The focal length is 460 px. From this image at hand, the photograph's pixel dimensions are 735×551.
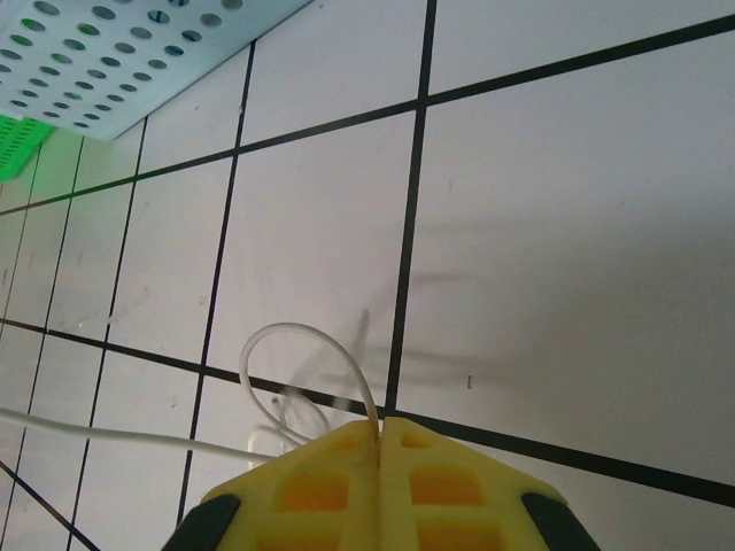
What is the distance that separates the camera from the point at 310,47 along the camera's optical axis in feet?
0.62

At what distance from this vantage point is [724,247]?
94 mm

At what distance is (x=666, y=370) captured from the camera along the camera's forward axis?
0.315 ft

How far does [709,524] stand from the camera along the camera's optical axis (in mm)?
88

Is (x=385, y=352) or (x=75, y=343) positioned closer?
(x=385, y=352)

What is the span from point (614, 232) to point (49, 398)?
0.34 m

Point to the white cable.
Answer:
[288,327]

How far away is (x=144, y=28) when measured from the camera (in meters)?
0.20

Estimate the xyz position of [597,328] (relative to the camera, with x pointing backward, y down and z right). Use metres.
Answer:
(-0.106, 0.011, 0.054)

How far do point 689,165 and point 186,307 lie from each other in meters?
0.20

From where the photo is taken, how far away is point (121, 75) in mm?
228

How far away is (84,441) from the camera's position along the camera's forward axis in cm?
25.5

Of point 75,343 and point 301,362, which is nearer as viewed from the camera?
point 301,362

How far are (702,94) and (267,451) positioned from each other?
166 millimetres

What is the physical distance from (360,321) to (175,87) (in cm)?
18.0

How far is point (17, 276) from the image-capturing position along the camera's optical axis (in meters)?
0.38

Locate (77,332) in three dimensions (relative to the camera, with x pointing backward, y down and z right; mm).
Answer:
(-285, 33, -184)

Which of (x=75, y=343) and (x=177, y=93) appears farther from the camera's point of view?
(x=75, y=343)
